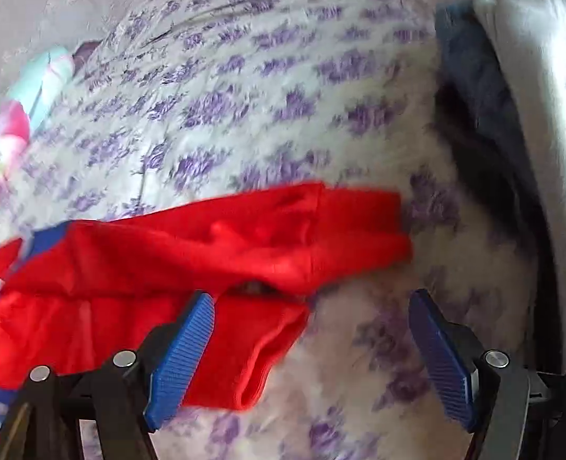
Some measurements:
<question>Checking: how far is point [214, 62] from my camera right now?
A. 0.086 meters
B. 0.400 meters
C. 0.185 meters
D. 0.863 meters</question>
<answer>B.</answer>
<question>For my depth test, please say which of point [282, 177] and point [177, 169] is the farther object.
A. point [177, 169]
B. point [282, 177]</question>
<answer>A.</answer>
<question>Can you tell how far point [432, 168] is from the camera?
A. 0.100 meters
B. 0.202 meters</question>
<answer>B.</answer>
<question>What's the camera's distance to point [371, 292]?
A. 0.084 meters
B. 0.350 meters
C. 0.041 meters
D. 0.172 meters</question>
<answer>D.</answer>
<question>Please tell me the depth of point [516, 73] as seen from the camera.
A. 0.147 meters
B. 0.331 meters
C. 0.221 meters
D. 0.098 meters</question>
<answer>D.</answer>
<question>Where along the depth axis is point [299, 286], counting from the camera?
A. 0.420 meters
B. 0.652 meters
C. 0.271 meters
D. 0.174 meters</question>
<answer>D.</answer>
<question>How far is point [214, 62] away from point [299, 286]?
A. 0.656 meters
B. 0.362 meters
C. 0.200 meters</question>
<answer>B.</answer>
